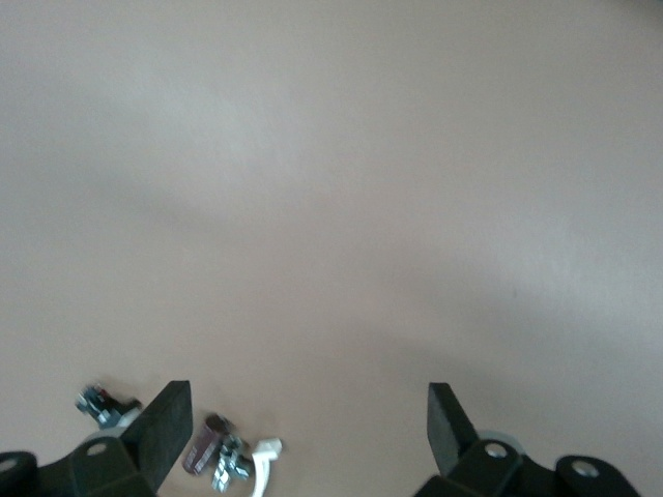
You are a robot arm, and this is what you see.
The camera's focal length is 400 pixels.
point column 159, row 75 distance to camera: 0.413m
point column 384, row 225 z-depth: 0.420m
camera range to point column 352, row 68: 0.403m
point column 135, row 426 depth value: 0.117m
